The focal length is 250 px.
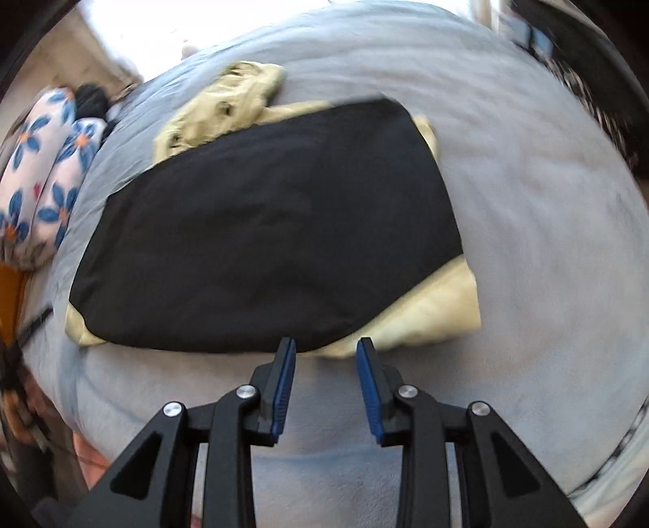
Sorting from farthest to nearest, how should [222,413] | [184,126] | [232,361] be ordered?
[184,126] → [232,361] → [222,413]

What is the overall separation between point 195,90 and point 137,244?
47.6 centimetres

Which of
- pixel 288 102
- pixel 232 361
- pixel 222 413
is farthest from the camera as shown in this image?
pixel 288 102

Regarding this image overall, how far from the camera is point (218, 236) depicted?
0.766 ft

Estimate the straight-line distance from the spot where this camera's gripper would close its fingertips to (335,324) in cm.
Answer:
4.4

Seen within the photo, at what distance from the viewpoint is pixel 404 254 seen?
0.177 m

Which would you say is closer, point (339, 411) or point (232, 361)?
point (339, 411)

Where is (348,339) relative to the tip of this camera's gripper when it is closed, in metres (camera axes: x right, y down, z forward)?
(0.014, 0.005, 0.036)

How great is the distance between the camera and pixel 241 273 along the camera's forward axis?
21.0 cm

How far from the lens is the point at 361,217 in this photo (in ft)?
0.647

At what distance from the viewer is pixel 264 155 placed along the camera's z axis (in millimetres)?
248

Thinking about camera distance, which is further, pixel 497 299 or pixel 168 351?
pixel 168 351

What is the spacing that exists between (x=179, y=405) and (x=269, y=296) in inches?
5.20

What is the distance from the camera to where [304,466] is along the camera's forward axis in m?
0.153

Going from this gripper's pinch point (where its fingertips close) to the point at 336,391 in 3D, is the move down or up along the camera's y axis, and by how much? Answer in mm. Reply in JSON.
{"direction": "down", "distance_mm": 47}

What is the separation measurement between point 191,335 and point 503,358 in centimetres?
26.4

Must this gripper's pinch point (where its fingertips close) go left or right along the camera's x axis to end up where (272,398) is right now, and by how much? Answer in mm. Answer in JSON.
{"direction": "left", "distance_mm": 19}

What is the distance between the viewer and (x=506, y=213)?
184 millimetres

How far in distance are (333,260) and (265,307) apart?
6.4 centimetres

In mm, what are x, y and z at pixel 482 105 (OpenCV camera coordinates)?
(225, -248, 234)

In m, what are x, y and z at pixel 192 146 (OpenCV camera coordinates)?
(-0.223, -0.222, 0.327)

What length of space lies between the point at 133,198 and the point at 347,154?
35.1cm

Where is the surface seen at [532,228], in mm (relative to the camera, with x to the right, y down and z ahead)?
(198, -48, 171)

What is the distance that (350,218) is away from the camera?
19.8 centimetres

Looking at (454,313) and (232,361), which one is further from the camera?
(232,361)

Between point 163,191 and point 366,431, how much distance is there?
14.72 inches

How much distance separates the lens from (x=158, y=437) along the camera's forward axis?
0.053 metres
